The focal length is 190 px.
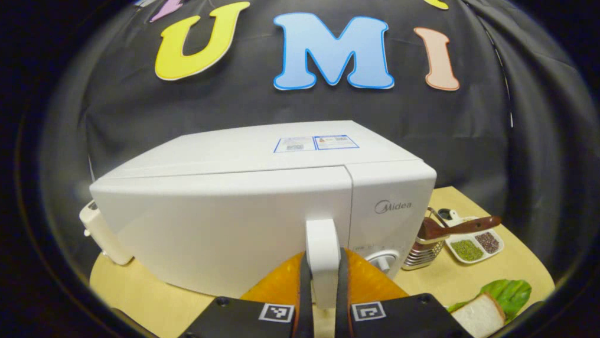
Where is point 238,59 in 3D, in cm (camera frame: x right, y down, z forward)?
(-18.8, -35.3, 43.8)

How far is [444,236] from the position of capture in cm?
22.4

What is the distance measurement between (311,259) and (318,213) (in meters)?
0.039

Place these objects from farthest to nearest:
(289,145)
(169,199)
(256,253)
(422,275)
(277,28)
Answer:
1. (277,28)
2. (422,275)
3. (289,145)
4. (256,253)
5. (169,199)

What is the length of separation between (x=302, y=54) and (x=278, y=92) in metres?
0.144

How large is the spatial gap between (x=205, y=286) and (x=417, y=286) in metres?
0.364

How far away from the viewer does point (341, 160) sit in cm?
15.6

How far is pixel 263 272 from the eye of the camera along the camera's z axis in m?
0.167

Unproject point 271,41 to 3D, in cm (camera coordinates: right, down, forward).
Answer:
(-9.8, -41.6, 42.4)

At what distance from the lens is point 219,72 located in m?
0.447

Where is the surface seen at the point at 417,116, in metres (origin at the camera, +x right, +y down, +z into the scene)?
(0.372, -0.193, 0.497)

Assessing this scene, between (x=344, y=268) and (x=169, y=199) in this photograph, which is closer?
(x=344, y=268)

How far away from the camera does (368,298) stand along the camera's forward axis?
0.230 feet

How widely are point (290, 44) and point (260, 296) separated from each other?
592 millimetres

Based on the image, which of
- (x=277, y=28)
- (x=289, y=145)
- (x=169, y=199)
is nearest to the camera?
(x=169, y=199)

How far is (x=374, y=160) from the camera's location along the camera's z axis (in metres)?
0.151

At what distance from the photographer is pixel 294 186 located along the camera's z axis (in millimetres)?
127

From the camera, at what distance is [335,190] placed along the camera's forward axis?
0.129 m

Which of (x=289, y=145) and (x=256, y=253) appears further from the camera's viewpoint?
(x=289, y=145)

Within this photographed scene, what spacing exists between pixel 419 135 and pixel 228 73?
2.064ft

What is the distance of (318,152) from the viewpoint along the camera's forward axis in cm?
17.8

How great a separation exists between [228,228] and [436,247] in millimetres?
338

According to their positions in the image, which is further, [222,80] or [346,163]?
[222,80]
